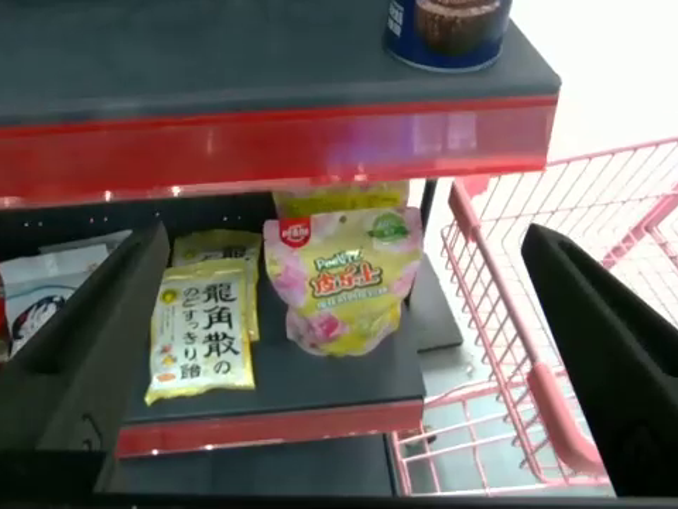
From this vantage point, how far off is the point at (490, 468)?
[A] 29.9 centimetres
[B] 54.1 centimetres
[C] 97.9 centimetres

C

what's the real distance the point at (24, 294) to the point at (205, 136)
[A] 18.9 centimetres
[B] 30.7 centimetres
[C] 80.7 centimetres
[D] 49.7 centimetres

D

Camera-wise, the point at (205, 136) or the point at (259, 200), which is closer?
[A] the point at (259, 200)
[B] the point at (205, 136)

B

How do the point at (139, 463) and the point at (366, 197) compare, which is closer to the camera?
[A] the point at (366, 197)
[B] the point at (139, 463)

A

What is the direct line distance between the point at (490, 468) and the point at (271, 108)?
[A] 181.3 centimetres
[B] 97.4 centimetres

B

